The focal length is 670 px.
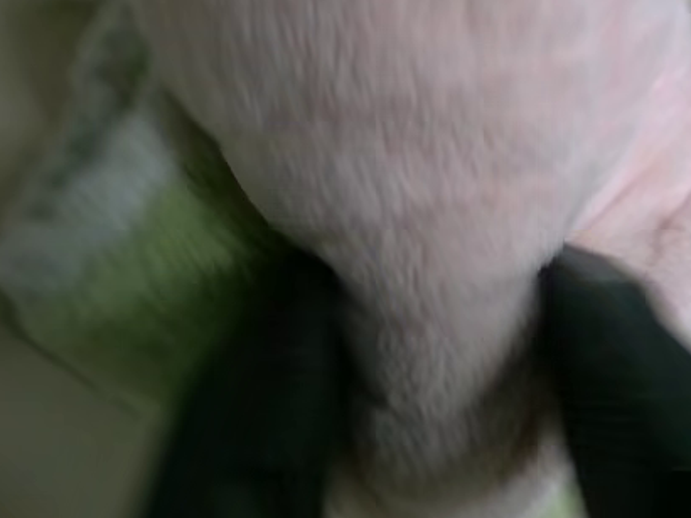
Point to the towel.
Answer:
(427,53)

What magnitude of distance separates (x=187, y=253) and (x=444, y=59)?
40mm

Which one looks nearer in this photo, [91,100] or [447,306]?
[447,306]

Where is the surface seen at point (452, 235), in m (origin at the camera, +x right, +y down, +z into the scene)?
(0.011, -0.002, 0.066)

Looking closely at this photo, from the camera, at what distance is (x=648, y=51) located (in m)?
0.076

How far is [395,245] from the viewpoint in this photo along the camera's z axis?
66 mm

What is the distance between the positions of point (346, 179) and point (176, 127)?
2.6cm

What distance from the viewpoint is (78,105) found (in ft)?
0.324

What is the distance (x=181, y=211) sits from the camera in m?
0.081

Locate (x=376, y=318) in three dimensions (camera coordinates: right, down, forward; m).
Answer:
(0.003, 0.006, 0.072)

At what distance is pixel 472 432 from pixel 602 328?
2.2 centimetres

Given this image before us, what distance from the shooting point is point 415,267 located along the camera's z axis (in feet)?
0.222

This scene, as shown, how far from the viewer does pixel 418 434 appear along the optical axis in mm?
79

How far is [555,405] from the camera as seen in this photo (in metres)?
0.076

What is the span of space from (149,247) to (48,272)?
1.4 centimetres

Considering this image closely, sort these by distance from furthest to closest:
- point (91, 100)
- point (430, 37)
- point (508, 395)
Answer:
point (91, 100) > point (508, 395) > point (430, 37)

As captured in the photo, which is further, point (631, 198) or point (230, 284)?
point (631, 198)

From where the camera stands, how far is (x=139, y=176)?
0.267ft
